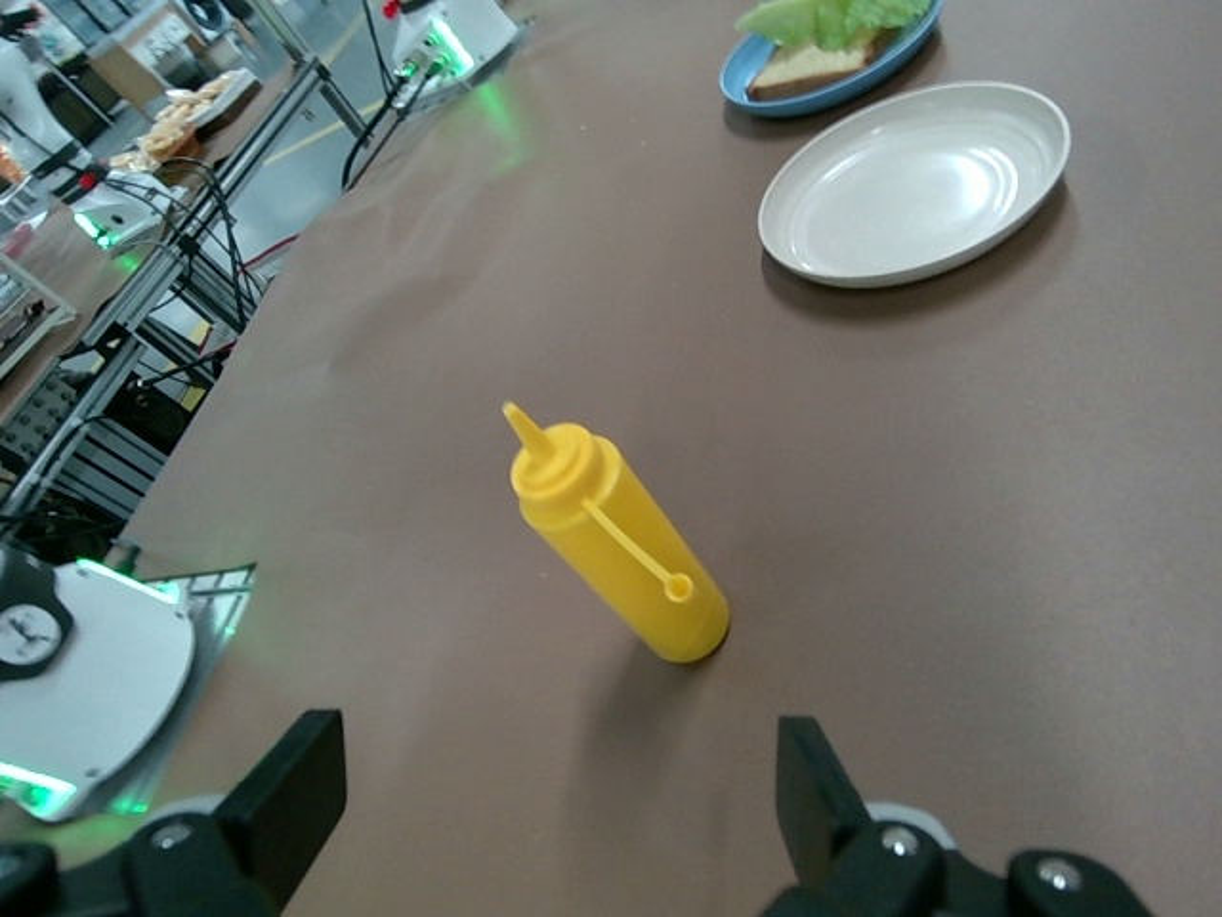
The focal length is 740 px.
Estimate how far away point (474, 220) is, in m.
0.83
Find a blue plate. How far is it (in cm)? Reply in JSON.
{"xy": [753, 52], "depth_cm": 71.3}
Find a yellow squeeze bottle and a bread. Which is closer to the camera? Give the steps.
Yellow squeeze bottle: at (579, 491), depth ≈ 28.9 cm
Bread: at (795, 71), depth ≈ 65.4 cm
Compare the depths: 28.9 < 65.4
Closer to the camera: yellow squeeze bottle
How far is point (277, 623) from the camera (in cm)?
56.2
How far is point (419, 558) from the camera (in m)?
0.53
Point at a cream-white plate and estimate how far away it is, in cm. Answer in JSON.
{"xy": [927, 176], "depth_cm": 51.5}
